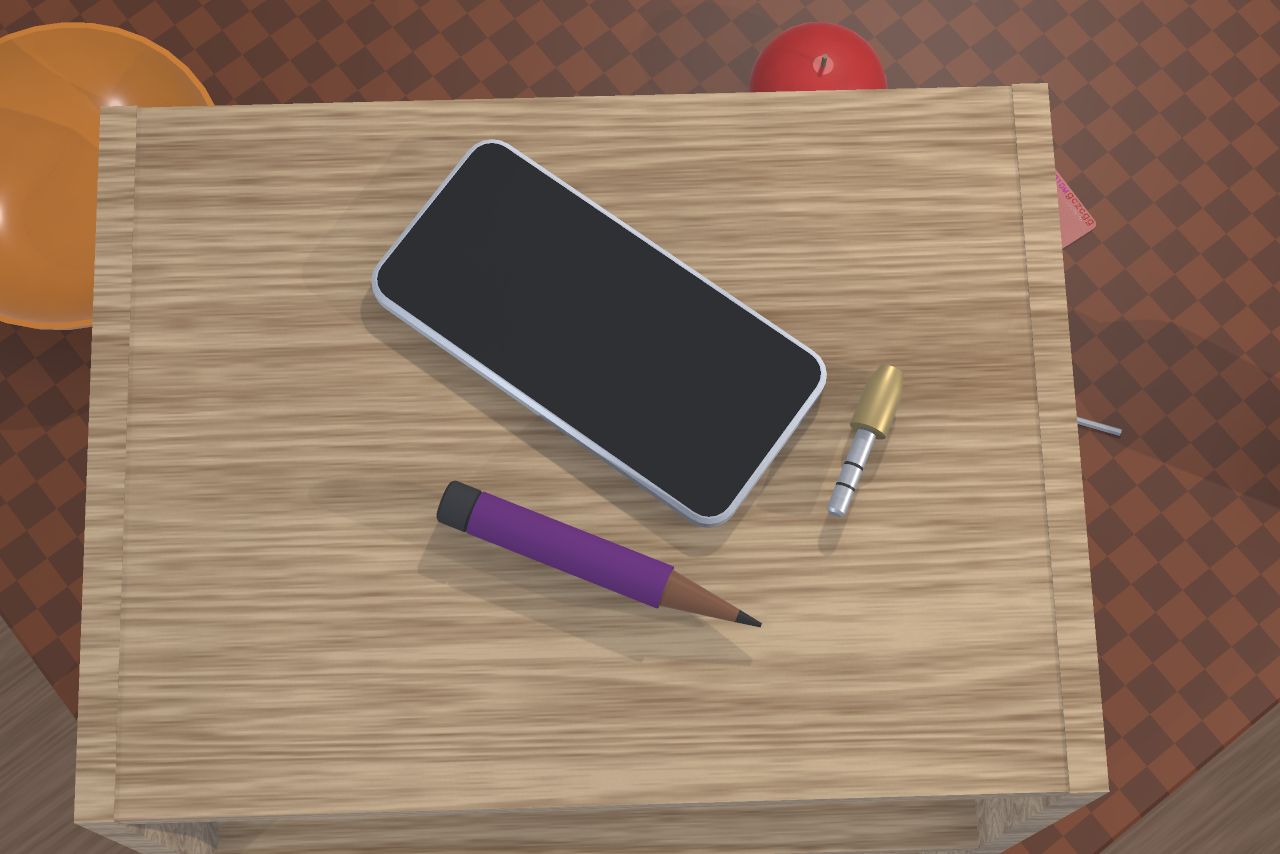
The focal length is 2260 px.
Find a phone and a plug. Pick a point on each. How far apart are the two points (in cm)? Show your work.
Phone: at (600, 332), depth ~ 73.8 cm
Plug: at (868, 429), depth ~ 72.9 cm
Difference in the image plane ~ 9.2 cm
Depth difference = 73.8 - 72.9 = 0.9 cm
Straight-line distance = sqrt(difference in the image plane**2 + depth difference**2) = sqrt(9.2**2 + 0.9**2) = 9.2 cm
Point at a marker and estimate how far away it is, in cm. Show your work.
Location: (579, 553)
Edge pixels: (441, 499), (760, 624)
Size in pixels = sqrt((760 - 441)**2 + (624 - 499)**2) = 343 px
Real size ~ 10.9 cm
Depth = focal length * real size / size in pixels = 2260 * 10.9 / 343 = 71.8 cm
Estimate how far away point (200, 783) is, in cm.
70.5
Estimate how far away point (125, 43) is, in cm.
114.1
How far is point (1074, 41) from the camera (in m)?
1.200
